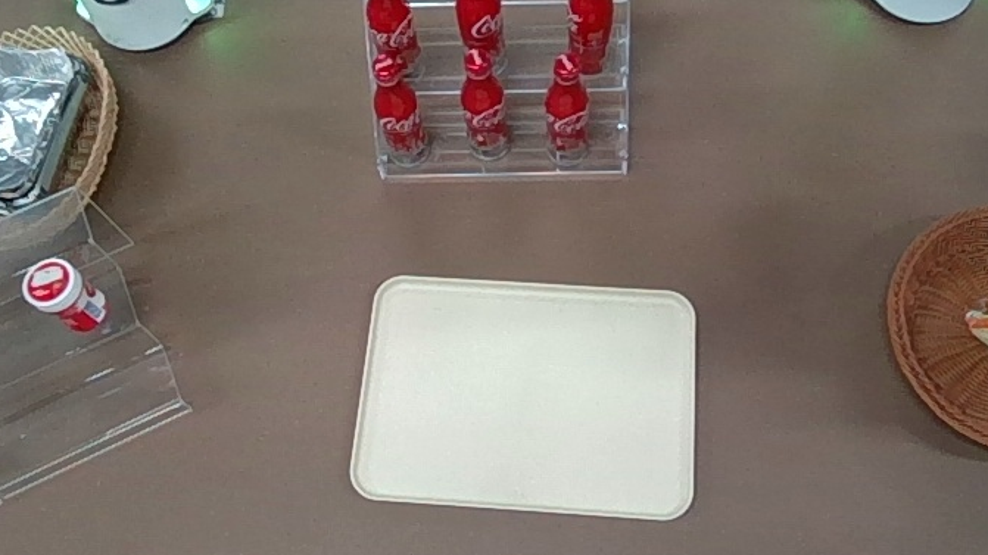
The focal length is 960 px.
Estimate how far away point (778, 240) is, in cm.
114.7
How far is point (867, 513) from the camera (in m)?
1.023
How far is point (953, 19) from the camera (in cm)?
124.3
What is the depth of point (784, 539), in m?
1.016
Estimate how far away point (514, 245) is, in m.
1.161
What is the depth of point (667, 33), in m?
1.261
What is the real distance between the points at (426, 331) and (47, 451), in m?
0.447
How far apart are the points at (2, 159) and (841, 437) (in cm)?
104.8
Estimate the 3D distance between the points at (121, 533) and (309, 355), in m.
0.277
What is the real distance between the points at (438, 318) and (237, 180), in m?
0.324
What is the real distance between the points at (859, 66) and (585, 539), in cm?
69.3
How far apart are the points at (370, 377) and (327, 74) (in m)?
0.425
